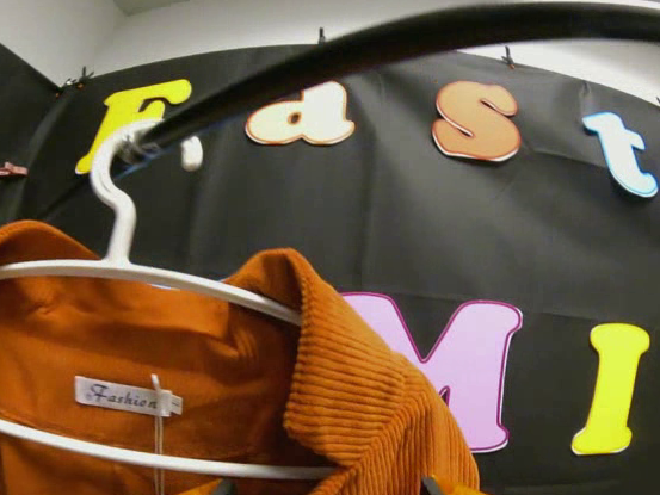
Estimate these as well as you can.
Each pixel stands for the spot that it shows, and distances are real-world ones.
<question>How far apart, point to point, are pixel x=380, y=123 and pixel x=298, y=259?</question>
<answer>722 millimeters</answer>
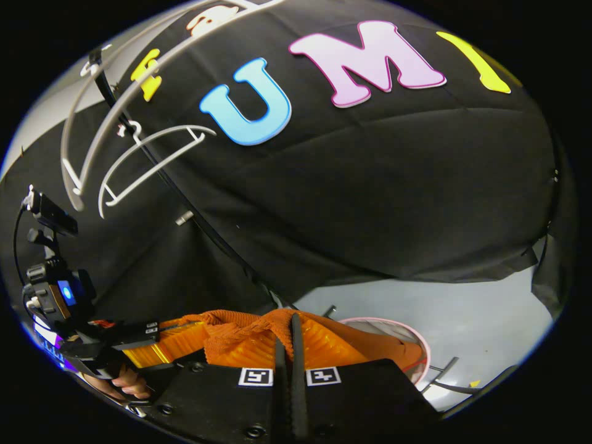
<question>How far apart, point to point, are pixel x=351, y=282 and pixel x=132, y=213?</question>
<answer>1273 millimeters</answer>
